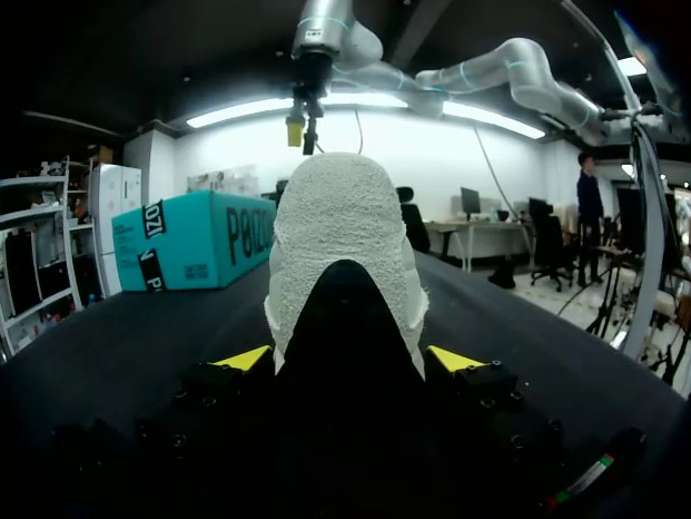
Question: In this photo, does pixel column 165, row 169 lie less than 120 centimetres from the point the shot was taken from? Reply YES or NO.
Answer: NO

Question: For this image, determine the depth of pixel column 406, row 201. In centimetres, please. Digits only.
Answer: 209.0

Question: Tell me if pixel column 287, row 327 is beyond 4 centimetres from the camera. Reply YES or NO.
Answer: YES

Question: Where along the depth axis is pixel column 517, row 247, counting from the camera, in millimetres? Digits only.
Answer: 3492

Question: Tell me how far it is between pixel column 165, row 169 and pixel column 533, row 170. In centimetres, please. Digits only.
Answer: 644.5

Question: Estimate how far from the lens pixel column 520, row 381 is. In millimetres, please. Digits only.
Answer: 98

